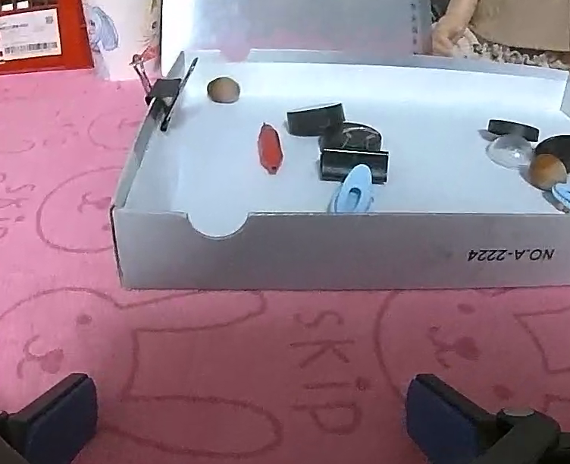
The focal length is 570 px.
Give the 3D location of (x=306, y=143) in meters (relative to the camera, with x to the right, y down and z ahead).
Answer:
(0.013, -0.051, 0.324)

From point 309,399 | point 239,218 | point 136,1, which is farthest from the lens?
point 136,1

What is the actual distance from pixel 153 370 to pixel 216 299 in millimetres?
41

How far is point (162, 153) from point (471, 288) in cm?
16.7

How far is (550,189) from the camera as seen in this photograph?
0.288 metres

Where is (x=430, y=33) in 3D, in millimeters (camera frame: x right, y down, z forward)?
(125, -170, 453)

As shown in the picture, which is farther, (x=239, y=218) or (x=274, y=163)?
(x=274, y=163)

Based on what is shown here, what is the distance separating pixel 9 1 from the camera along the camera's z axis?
453 mm

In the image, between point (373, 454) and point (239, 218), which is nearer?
point (373, 454)

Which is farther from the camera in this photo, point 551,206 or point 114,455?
point 551,206

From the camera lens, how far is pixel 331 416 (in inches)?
6.47

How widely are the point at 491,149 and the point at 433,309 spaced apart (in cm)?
16.1

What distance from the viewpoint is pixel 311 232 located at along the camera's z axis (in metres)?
0.199

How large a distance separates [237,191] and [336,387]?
5.04 inches

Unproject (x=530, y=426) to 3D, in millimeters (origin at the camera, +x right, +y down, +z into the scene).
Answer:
(45, 35, 92)

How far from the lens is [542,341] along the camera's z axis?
0.632 feet

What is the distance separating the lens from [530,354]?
18.7 cm

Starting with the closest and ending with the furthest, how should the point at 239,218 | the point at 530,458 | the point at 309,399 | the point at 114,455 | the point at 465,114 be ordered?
the point at 530,458
the point at 114,455
the point at 309,399
the point at 239,218
the point at 465,114

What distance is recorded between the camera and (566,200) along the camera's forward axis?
26.9 centimetres

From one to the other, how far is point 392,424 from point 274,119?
0.770ft

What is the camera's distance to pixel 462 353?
188 mm

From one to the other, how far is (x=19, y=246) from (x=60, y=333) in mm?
66

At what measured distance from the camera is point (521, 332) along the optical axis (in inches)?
7.75
